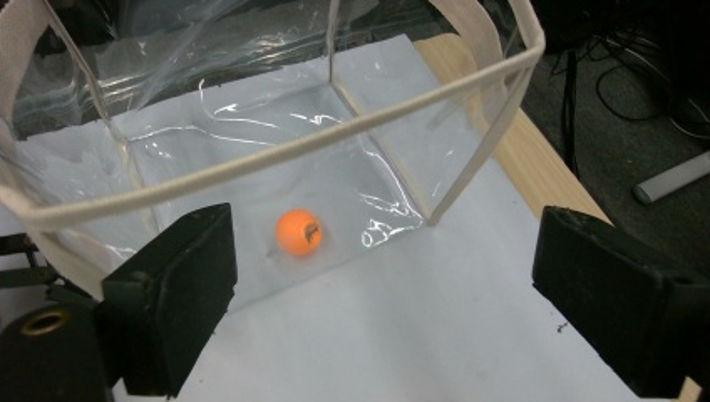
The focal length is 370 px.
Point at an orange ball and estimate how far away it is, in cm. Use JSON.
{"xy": [298, 233], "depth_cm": 32.1}
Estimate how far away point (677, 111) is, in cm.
137.0
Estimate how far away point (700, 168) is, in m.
1.23
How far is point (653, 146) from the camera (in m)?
1.29
